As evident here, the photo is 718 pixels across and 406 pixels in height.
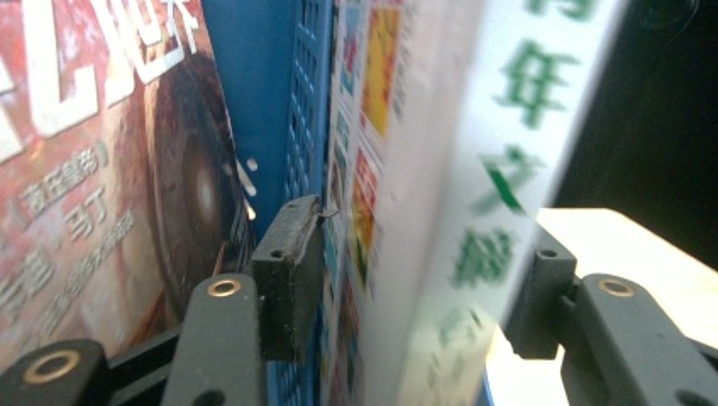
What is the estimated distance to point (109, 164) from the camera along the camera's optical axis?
0.082 meters

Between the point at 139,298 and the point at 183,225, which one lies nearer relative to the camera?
the point at 139,298

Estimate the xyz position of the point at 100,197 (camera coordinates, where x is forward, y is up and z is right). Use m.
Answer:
(0.078, 0.001, -0.056)

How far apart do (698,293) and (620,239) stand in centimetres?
11.3

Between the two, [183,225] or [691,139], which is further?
[691,139]

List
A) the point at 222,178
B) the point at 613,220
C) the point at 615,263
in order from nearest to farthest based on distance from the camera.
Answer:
1. the point at 222,178
2. the point at 615,263
3. the point at 613,220

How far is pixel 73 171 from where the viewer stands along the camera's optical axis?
71 mm

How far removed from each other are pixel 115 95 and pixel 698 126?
163.0 cm

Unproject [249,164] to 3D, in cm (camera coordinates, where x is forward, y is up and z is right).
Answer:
(23.7, 2.4, -7.0)

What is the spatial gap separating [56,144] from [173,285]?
5.7 cm

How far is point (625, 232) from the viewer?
1.870 ft

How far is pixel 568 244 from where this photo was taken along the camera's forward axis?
502mm

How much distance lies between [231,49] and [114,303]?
160 millimetres

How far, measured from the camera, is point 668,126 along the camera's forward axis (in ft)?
3.923

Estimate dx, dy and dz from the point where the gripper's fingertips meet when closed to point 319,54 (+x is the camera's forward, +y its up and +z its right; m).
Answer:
(0.025, 0.062, -0.026)

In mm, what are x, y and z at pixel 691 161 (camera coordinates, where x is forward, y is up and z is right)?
(1231, 138, 1127)

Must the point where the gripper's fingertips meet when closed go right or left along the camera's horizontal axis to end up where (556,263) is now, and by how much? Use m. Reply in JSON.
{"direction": "right", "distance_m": 0.029}

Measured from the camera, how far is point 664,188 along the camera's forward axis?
4.182 ft

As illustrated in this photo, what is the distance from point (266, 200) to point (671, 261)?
572 mm

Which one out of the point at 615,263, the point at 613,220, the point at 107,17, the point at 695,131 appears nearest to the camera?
the point at 107,17

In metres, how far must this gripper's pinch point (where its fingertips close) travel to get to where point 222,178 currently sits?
0.103

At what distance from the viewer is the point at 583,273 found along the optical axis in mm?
443

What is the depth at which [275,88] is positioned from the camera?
217mm

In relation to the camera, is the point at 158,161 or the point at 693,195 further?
the point at 693,195

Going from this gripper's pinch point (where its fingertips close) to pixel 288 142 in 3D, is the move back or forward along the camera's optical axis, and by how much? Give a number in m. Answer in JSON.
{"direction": "forward", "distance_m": 0.106}

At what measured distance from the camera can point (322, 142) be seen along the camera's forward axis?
0.135 m

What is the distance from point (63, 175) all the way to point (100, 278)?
0.023m
